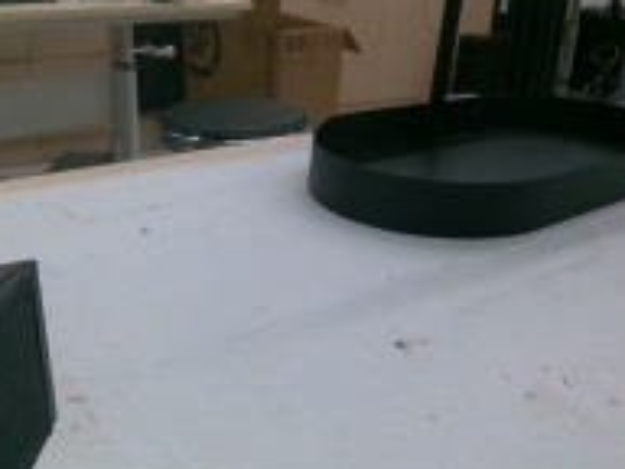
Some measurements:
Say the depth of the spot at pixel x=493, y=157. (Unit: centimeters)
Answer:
Approximately 50.3 cm
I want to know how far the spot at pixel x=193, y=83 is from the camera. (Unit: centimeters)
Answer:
Approximately 263.6 cm
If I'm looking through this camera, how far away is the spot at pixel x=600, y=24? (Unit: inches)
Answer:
Approximately 146.6 in
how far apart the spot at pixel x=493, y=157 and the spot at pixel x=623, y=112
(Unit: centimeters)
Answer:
Approximately 12.9 cm
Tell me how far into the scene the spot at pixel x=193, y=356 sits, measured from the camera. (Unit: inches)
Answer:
Approximately 9.7 in
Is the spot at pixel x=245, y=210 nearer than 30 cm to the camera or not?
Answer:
No
